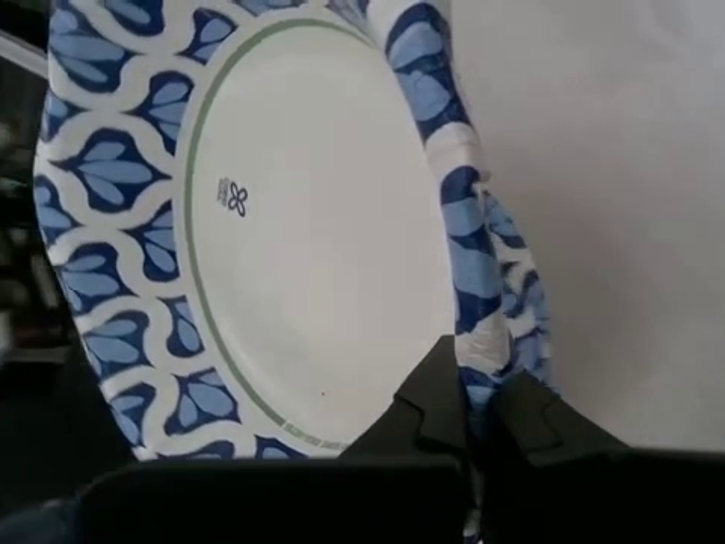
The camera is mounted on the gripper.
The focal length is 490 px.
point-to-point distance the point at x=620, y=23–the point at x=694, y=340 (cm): 11.0
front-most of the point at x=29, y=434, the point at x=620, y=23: point at x=620, y=23
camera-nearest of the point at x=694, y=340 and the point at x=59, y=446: point at x=694, y=340
